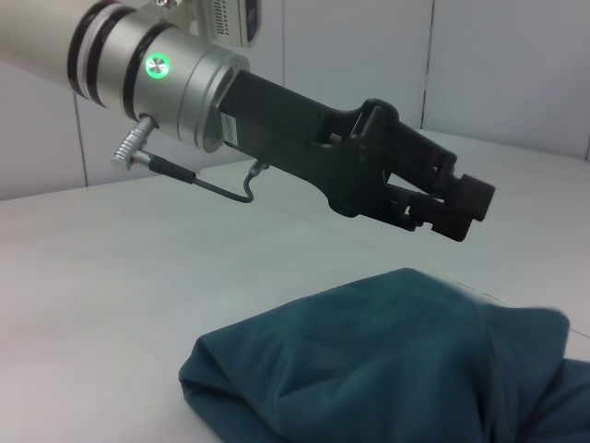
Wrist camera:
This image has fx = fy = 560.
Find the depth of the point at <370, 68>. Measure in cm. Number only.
117.1
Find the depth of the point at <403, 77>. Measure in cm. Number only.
123.0
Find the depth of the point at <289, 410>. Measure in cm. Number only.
32.3
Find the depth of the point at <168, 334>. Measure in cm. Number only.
48.0
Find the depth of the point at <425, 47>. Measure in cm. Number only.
123.3
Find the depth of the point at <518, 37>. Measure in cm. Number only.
106.7
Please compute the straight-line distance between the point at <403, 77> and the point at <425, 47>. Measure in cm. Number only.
8.1
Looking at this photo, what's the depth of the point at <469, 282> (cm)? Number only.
56.8
